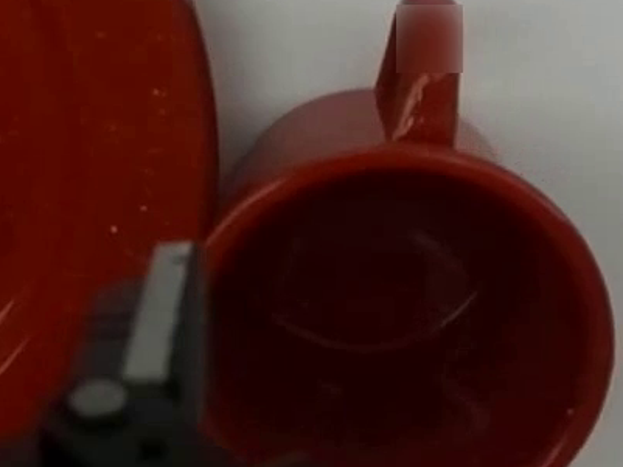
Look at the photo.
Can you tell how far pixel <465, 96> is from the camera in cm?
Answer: 31.1 centimetres
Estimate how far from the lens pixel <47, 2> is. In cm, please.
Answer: 29.0 centimetres
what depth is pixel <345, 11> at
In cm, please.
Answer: 30.3 centimetres
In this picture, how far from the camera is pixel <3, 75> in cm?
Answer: 30.5 centimetres
